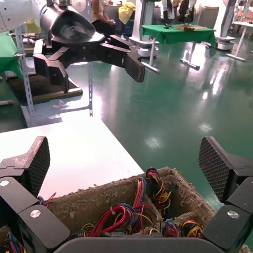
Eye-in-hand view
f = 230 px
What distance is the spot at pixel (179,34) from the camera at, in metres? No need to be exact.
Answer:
3.2
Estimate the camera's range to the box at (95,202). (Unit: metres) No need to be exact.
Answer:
0.4
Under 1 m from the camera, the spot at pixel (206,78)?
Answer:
no
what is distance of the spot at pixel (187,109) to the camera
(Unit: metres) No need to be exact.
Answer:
2.5
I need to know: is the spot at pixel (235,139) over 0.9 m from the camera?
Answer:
yes
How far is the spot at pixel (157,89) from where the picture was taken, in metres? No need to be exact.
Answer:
2.9
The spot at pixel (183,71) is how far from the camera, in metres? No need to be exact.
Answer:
3.4
